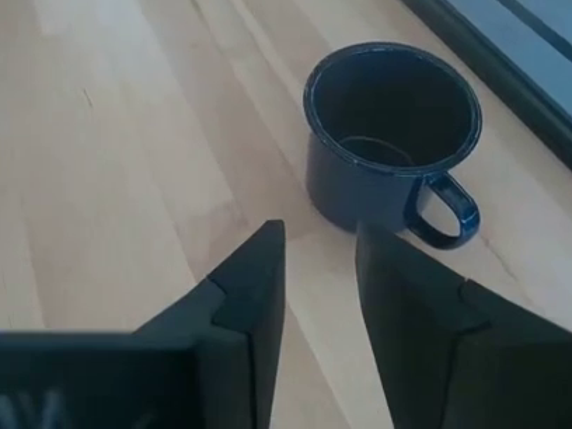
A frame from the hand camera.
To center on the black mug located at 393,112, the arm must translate right.
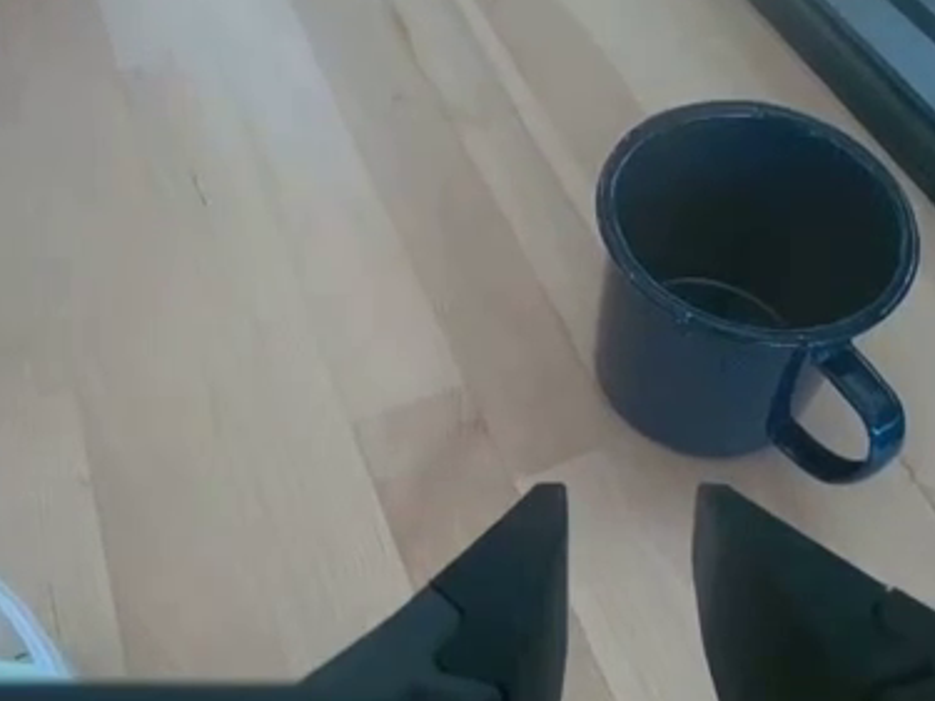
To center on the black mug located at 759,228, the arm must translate right.
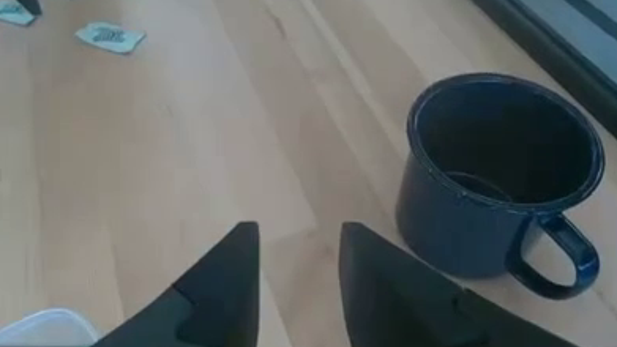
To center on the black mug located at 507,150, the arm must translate right.
